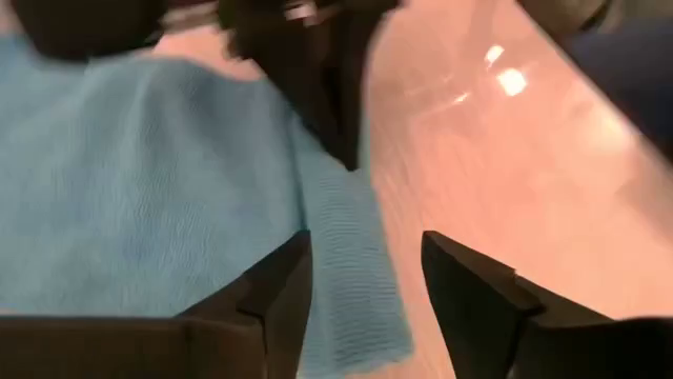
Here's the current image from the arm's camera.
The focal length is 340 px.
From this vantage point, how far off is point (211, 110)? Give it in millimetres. Around 190 mm.
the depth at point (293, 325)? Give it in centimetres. I'd estimate 7.7 cm.
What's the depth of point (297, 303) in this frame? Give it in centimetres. About 7.9 cm from the camera.
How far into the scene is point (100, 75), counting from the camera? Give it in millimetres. Roughly 190 mm from the viewpoint.
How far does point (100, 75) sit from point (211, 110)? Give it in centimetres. Estimated: 6.7 cm.
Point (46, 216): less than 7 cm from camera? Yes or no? no
